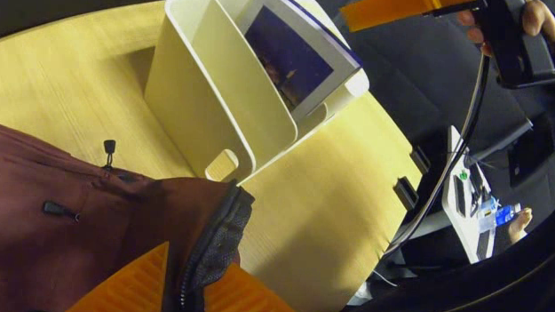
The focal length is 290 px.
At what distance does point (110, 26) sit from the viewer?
409mm

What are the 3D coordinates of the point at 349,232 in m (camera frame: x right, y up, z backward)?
(0.144, -0.159, -0.512)

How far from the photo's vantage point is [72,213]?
21.5 cm

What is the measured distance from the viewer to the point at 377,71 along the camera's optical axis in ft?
4.070

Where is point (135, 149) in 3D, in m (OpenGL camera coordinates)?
(-0.190, 0.008, -0.348)

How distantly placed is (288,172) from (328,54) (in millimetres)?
242

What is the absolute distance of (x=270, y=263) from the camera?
393 millimetres

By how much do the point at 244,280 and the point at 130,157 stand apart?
0.961 feet

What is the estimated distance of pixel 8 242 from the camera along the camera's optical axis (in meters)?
0.161

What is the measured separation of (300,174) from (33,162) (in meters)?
0.406

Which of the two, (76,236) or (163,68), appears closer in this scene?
(76,236)

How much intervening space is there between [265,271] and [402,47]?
1149 millimetres

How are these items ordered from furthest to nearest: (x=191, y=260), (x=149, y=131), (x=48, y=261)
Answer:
(x=149, y=131)
(x=48, y=261)
(x=191, y=260)

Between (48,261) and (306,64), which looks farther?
(306,64)

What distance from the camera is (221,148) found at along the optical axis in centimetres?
31.3

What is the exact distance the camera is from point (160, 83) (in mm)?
343

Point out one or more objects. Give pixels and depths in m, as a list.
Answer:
- schoolbag (1,230): 0.158 m

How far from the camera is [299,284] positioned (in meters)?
0.407
